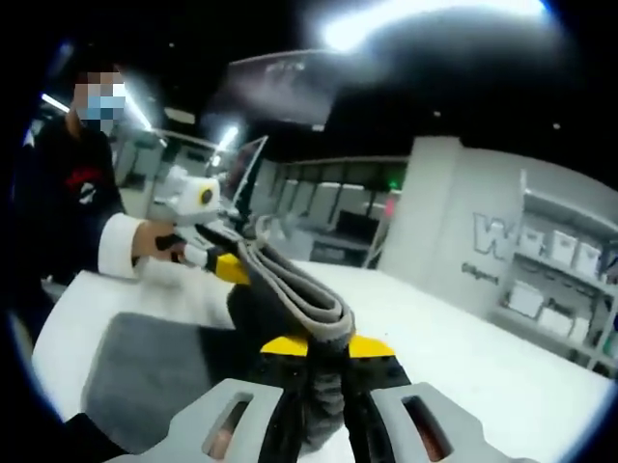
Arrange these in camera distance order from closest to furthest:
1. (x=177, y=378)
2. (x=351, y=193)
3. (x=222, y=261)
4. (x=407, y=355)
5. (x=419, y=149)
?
1. (x=177, y=378)
2. (x=222, y=261)
3. (x=407, y=355)
4. (x=419, y=149)
5. (x=351, y=193)

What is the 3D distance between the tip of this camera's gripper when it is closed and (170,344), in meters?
0.206

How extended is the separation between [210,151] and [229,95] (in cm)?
424.3

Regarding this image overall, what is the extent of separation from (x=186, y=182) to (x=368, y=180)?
415.1cm

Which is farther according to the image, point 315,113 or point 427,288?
point 427,288

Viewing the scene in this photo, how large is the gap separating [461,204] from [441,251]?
0.663 m

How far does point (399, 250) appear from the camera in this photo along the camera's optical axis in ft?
8.944

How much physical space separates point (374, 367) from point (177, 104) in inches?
182.09

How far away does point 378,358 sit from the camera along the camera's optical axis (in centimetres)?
7.9

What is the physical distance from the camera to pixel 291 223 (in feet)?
8.060

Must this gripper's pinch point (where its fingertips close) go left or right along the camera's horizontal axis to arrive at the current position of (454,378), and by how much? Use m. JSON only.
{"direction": "right", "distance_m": 0.227}

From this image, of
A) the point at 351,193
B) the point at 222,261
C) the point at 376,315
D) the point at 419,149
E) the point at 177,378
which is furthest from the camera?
the point at 351,193

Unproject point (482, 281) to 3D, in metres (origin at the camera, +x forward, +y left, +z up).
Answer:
(1.846, -1.912, -0.511)

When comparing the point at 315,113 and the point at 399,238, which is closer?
the point at 315,113

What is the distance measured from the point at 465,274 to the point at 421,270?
626 mm

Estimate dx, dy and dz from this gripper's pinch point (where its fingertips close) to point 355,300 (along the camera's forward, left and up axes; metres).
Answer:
(0.423, -0.084, -0.119)

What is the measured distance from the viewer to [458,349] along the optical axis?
35.7 cm

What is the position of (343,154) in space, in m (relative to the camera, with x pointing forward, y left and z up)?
(4.509, -0.500, 1.969)

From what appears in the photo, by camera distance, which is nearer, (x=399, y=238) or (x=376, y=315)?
(x=376, y=315)

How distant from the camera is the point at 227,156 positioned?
423.3 centimetres

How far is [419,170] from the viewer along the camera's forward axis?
2.605m

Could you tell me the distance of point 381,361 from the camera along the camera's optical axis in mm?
76

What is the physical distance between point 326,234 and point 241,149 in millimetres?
1839

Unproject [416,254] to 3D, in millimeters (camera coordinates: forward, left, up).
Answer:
(2546, -1276, -213)

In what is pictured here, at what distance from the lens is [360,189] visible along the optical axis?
13.679 feet

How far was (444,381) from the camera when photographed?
0.775 ft

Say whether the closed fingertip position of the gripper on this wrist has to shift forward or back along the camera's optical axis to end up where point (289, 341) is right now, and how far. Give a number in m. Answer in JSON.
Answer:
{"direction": "back", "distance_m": 0.032}
